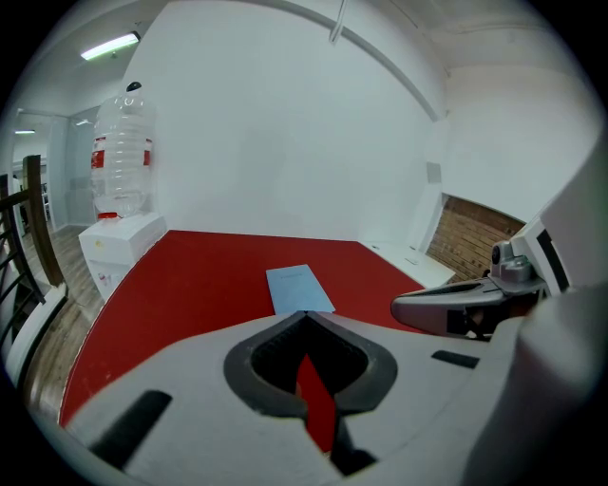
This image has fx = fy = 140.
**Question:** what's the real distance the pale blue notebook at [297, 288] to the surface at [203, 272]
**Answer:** 0.305m

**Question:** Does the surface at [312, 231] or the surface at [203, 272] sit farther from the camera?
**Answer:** The surface at [312, 231]

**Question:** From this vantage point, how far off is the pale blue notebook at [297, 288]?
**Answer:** 0.438m

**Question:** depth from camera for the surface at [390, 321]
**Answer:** 0.377m

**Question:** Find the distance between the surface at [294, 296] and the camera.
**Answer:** 0.398m

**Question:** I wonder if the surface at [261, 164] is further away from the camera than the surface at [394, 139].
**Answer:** Nope

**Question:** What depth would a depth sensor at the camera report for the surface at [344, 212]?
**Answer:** 0.902m

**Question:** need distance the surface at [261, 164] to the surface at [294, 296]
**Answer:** 0.589m

